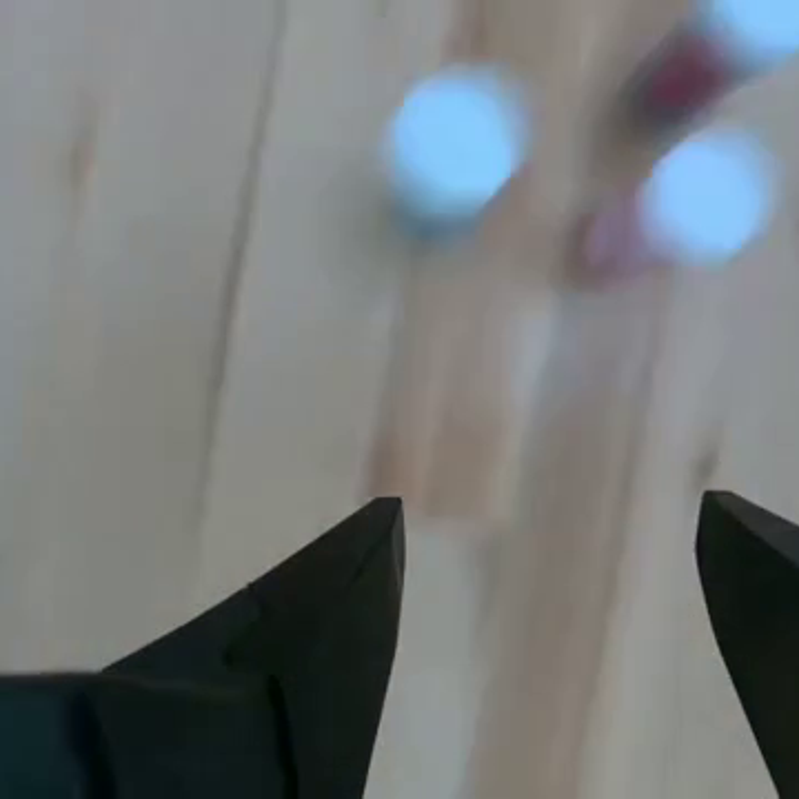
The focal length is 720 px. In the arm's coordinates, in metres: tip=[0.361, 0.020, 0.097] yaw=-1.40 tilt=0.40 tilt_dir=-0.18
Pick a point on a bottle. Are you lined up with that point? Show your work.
Bottle: pixel (744, 34)
Where the gripper would land: (469, 472)
Gap right in the image ≈ 0.051 m
Gap up in the image ≈ 0.099 m
Image right, in the arm's axes = (cos(yaw), sin(yaw)) = (cos(-1.40), sin(-1.40)) = (0.170, -0.985)
Image up, in the arm's axes = (-sin(yaw), cos(yaw)) = (0.985, 0.170)
Move = gap right · image right + gap up · image up = 0.051 · (0.170, -0.985) + 0.099 · (0.985, 0.170) = (0.106, -0.033) m
Goal = tip + move = (0.361, 0.020) + (0.106, -0.033) = (0.467, -0.013) m
Length of the move = √(0.106² + (-0.033)²) = 0.111 m
Lined up (within 0.02 m)? 0.111 ≥ 0.02, so no
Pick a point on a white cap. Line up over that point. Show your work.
White cap: pixel (709, 187)
Where the gripper would land: (469, 472)
Gap right in the image ≈ 0.043 m
Gap up in the image ≈ 0.066 m
Image right, in the arm's axes = (cos(yaw), sin(yaw)) = (cos(-1.40), sin(-1.40)) = (0.170, -0.985)
Image up, in the arm's axes = (-sin(yaw), cos(yaw)) = (0.985, 0.170)
Move = gap right · image right + gap up · image up = 0.043 · (0.170, -0.985) + 0.066 · (0.985, 0.170) = (0.072, -0.031) m
Goal = tip + move = (0.361, 0.020) + (0.072, -0.031) = (0.433, -0.011) m
Length of the move = √(0.072² + (-0.031)²) = 0.078 m
Already lined up (within 0.02 m)? 0.078 ≥ 0.02, so no
